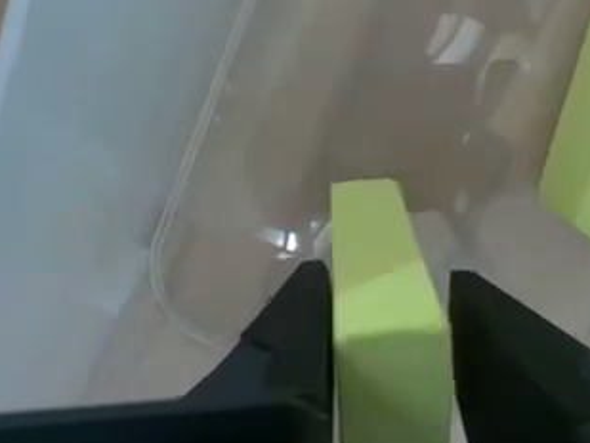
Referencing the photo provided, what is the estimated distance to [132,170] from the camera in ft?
0.455

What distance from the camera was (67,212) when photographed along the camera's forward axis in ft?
0.467

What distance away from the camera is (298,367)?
2.64 inches

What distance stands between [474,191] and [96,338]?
95 mm

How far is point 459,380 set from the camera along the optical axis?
0.309ft

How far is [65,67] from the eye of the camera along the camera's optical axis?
0.131m

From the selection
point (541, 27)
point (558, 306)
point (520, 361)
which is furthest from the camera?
point (558, 306)

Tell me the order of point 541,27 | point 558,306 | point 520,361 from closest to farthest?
point 520,361 → point 541,27 → point 558,306

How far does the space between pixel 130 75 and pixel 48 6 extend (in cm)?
2.0

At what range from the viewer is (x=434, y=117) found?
5.25 inches

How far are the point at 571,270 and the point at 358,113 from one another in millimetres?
66

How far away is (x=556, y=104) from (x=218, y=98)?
0.243 ft

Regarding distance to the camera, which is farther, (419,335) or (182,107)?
(182,107)

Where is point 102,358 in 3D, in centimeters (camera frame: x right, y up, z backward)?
(-4.5, -3.2, -15.5)

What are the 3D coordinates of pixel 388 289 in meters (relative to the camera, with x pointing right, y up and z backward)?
(0.013, -0.009, -0.085)

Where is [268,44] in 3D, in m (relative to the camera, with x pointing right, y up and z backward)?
(-0.005, 0.037, -0.129)

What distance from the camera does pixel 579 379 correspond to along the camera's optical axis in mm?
65

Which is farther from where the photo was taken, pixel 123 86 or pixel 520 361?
pixel 123 86

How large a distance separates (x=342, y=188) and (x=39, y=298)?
0.075m

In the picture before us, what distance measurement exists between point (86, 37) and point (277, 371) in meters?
0.091

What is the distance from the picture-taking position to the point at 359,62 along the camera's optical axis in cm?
12.9

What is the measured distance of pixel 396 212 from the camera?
113 mm

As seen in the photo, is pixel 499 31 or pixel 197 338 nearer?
pixel 499 31
